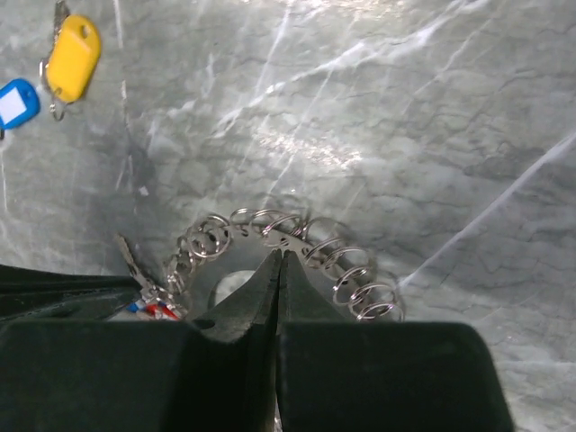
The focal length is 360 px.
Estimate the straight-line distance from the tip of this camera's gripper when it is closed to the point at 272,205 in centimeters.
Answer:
3.4

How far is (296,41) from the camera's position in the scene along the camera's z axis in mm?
138

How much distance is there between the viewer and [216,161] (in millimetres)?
177

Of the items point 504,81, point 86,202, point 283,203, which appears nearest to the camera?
point 504,81

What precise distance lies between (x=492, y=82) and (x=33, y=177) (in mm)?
285

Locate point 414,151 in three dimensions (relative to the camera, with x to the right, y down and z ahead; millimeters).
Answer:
(46, -24, 136)

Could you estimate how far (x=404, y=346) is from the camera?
32 mm

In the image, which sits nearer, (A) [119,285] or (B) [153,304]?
(A) [119,285]

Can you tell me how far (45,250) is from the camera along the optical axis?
285 millimetres

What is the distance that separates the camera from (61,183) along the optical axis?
238 millimetres

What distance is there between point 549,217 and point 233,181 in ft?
0.440

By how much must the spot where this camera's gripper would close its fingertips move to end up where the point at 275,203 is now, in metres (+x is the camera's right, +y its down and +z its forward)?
(-0.004, -0.024, 0.024)

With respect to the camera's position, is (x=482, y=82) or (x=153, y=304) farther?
(x=153, y=304)

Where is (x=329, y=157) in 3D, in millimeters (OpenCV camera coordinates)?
(15, -24, 152)

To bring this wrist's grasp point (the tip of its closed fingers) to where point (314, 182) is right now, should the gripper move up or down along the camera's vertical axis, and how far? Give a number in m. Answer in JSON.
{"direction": "up", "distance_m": 0.033}

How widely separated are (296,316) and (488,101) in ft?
0.322

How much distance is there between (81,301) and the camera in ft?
0.648

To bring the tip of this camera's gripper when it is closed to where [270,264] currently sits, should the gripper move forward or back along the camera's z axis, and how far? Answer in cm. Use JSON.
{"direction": "back", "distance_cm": 2.5}

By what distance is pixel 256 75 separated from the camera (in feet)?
0.492

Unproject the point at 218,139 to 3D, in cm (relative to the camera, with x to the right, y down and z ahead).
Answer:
(-3.7, -3.6, 17.1)

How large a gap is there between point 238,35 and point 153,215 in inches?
4.65

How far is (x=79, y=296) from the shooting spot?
0.197 metres

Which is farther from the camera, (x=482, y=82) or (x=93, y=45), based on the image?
(x=93, y=45)

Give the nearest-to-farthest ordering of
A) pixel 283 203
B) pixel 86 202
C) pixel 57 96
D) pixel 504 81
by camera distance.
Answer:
1. pixel 504 81
2. pixel 283 203
3. pixel 57 96
4. pixel 86 202

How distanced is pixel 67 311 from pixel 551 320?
0.778 ft

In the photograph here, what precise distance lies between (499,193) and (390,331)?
0.119 m

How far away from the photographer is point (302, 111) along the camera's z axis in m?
0.148
